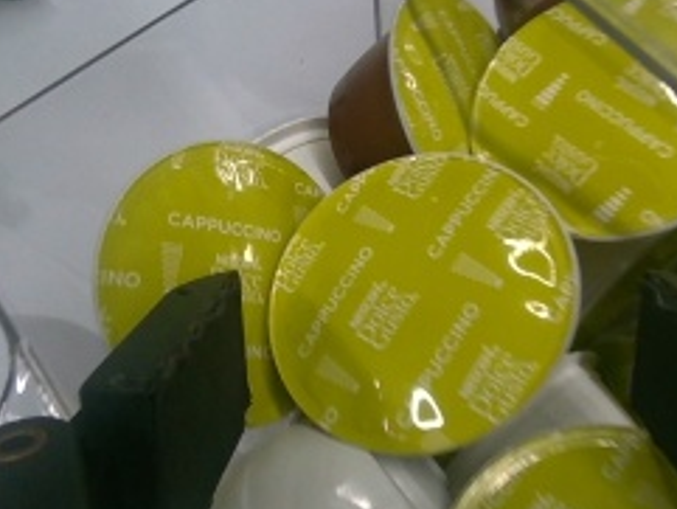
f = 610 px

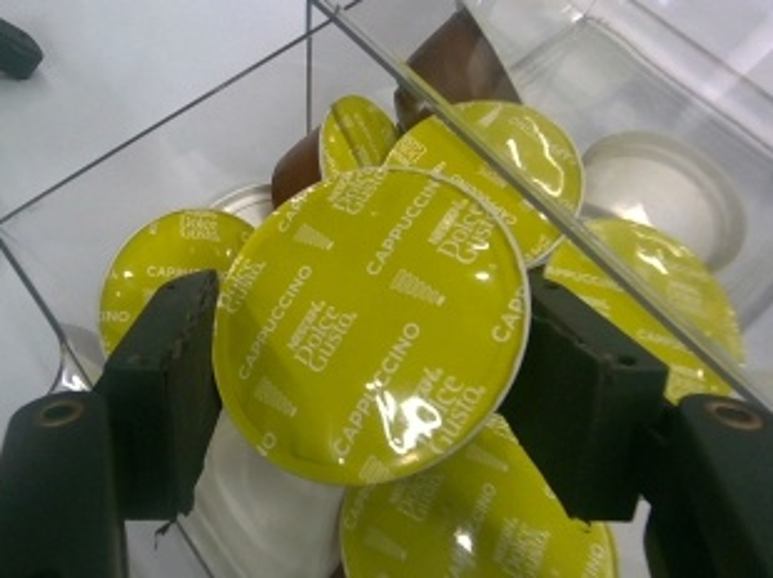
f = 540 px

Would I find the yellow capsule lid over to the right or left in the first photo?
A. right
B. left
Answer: A
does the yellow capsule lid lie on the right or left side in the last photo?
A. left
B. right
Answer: A
